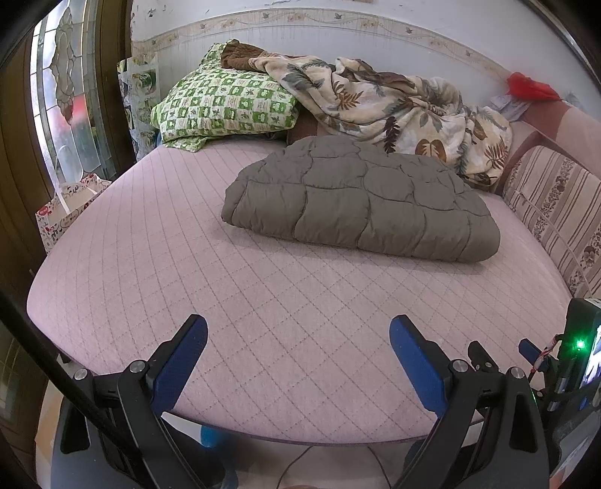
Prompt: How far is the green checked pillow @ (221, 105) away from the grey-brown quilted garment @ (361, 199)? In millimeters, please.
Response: about 551 mm

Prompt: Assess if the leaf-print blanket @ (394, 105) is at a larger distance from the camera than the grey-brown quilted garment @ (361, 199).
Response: yep

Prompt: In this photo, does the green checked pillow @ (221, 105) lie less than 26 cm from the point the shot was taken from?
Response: nope

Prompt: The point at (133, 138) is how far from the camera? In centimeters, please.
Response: about 77.9 cm

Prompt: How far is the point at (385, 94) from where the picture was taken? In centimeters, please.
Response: about 61.4 cm

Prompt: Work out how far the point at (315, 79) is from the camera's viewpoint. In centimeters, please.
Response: about 60.8 cm

